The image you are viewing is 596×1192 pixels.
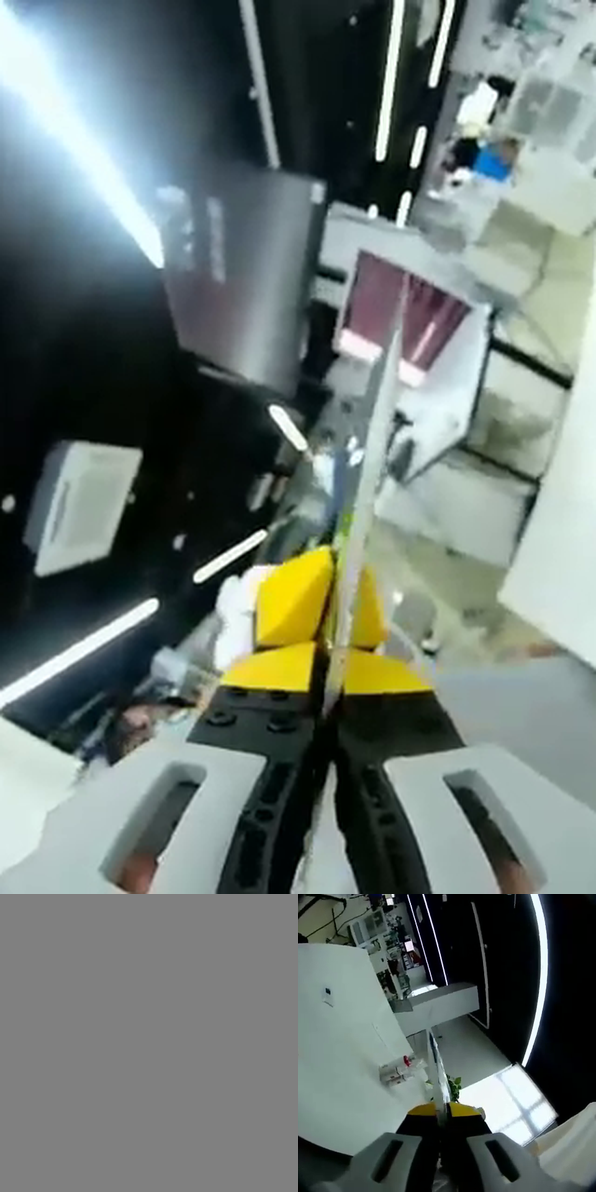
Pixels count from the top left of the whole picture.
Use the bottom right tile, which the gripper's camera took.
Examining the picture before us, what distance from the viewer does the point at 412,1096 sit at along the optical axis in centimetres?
75.7

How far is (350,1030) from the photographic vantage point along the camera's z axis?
349 mm

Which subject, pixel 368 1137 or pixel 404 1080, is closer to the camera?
pixel 368 1137

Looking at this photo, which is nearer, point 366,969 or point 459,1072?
point 366,969

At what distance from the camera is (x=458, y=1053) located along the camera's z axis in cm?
338.1

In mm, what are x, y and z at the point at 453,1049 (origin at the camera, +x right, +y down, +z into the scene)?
(174, 158, 3507)

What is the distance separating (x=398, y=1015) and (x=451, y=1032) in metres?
1.706

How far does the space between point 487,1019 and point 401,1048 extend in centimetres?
295.3

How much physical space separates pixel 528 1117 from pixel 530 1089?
65.1cm

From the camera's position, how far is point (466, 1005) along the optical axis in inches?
131.41

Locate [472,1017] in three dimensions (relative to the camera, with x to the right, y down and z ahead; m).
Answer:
(0.866, -0.886, 4.395)

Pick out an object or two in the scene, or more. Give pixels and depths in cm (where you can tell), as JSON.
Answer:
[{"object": "bright light strip", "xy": [541, 975], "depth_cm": 115.3}, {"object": "white wall", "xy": [325, 1049]}, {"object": "small red-and-white fixture", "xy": [398, 1070], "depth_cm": 46.0}]

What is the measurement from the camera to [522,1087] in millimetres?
2407

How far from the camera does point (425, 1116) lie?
0.082 m

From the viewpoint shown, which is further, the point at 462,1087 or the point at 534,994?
the point at 462,1087

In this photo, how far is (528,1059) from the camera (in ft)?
7.112

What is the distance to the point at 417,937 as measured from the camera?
4437 millimetres

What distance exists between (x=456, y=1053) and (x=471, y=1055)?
0.410m
